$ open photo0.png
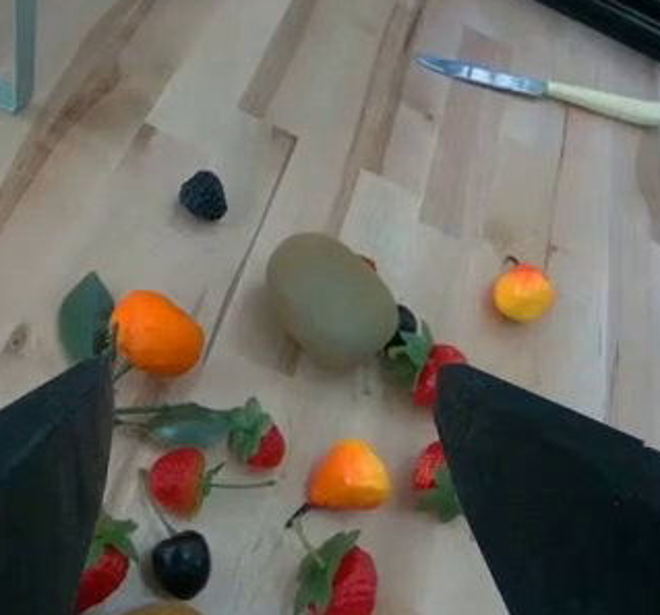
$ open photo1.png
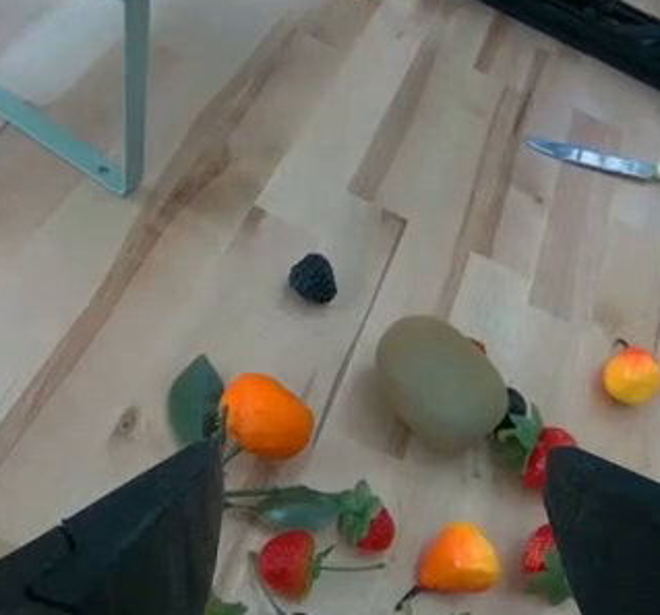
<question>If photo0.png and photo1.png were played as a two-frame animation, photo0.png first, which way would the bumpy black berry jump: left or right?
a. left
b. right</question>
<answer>b</answer>
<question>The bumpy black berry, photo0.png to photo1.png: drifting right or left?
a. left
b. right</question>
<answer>b</answer>
